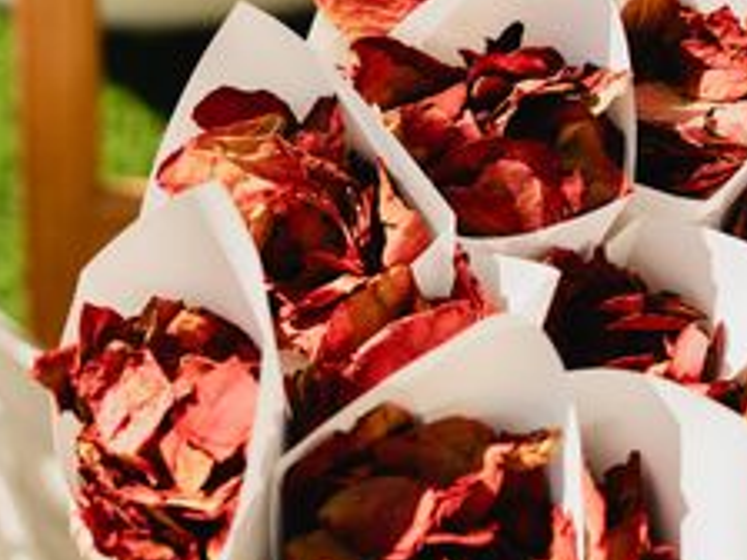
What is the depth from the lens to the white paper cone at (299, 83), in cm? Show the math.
Edge pixels: (156, 151), (460, 238)
Real size across the view ~ 12.0 cm
Size in the image = sqrt((460 - 156)**2 + (238 - 151)**2) = 316 px
Focal length ~ 2070 px
Distance from the camera = focal length * real size / size in the image = 2070 * 12.0 / 316 = 78.6 cm
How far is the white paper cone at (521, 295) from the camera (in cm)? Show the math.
Edge pixels: (472, 262), (556, 288)
Real size across the view ~ 3.1 cm
Size in the image = sqrt((556 - 472)**2 + (288 - 262)**2) = 88 px
Distance from the camera = focal length * real size / size in the image = 2070 * 3.1 / 88 = 72.9 cm
